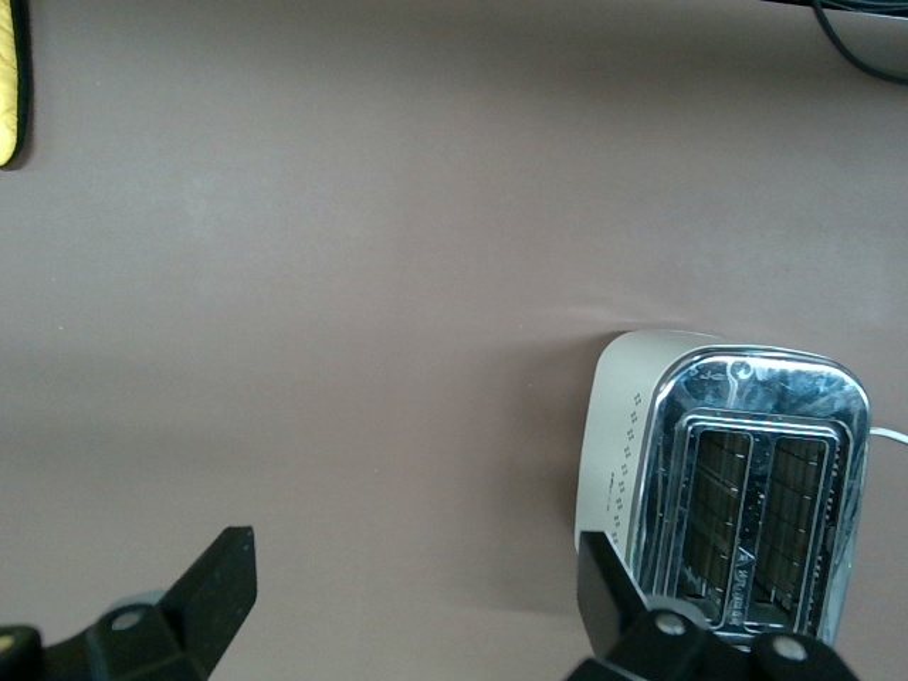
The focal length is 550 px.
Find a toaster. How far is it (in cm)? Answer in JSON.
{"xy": [724, 457], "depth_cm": 38.7}
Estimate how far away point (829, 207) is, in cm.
52.9
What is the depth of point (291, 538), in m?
0.556
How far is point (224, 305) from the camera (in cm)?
53.2
